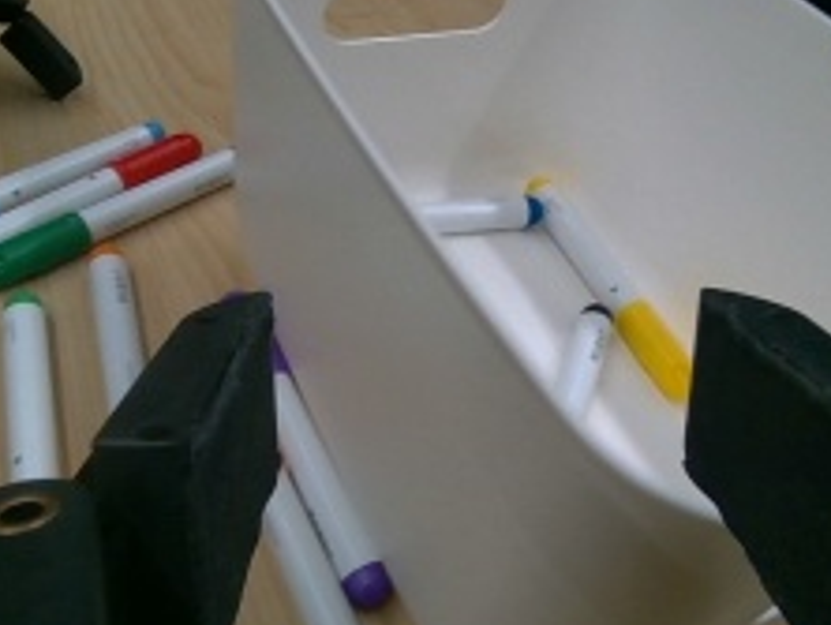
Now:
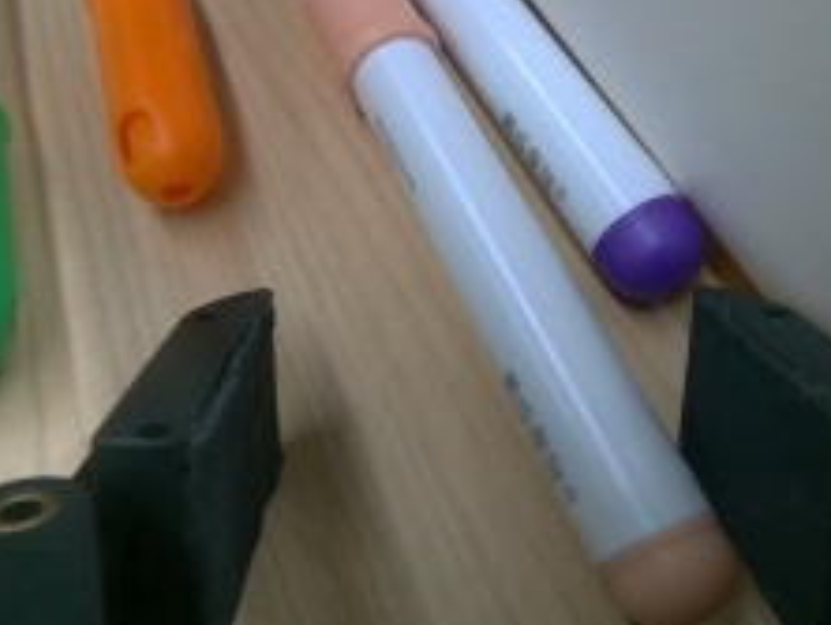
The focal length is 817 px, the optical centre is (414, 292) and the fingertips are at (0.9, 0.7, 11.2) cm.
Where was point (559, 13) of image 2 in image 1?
[339, 461]
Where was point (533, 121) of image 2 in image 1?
[322, 515]
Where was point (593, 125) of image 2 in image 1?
[348, 518]
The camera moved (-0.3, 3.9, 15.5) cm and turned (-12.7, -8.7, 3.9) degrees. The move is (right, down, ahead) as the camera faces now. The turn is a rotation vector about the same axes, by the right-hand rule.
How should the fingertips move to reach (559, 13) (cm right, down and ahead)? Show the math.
Same point in image 1: (339, 461)
Lens distortion: small
With the camera's turn undone = (339, 461) rotated by (12.7, 8.7, -3.9) degrees = (469, 278)
Shift in y = 278 − 13 = 265 px
Pixels from centre = 278 − 292 = -14 px
Depth = (focal length × move down − pixels from centre × move ahead) / shift = (817 × 3.9 − (-14) × 15.5) / 265 = (3186.3 − (-217)) / 265 = 3403.3 / 265 = 12.8 cm
Right of the camera = (x − centre x) × depth / focal length = (559 − 414) × 12.8 / 817 = 2.3 cm
Down from the camera = (y − centre y) × depth / focal length = (13 − 292) × 12.8 / 817 = -4.4 cm
Offset = (right, down, depth) − fingertips = (2.3, -4.4, 12.8) − (0.9, 0.7, 11.2) = (1.4, -5.1, 1.6) cm
Between the fingers? no
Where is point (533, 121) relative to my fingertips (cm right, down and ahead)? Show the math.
Same point in image 1: (322, 515)
Lens distortion: small
With the camera's turn undone = (322, 515) rotated by (12.7, 8.7, -3.9) degrees = (457, 329)
Shift in y = 329 − 121 = 208 px
Pixels from centre = 329 − 292 = 37 px
Depth = (focal length × move down − pixels from centre × move ahead) / shift = (817 × 3.9 − 37 × 15.5) / 208 = (3186.3 − 573.5) / 208 = 2612.8 / 208 = 12.6 cm
Right of the camera = (x − centre x) × depth / focal length = (533 − 414) × 12.6 / 817 = 1.8 cm
Down from the camera = (y − centre y) × depth / focal length = (121 − 292) × 12.6 / 817 = -2.6 cm
Offset = (right, down, depth) − fingertips = (1.8, -2.6, 12.6) − (0.9, 0.7, 11.2) = (0.9, -3.3, 1.4) cm
Between the fingers? no
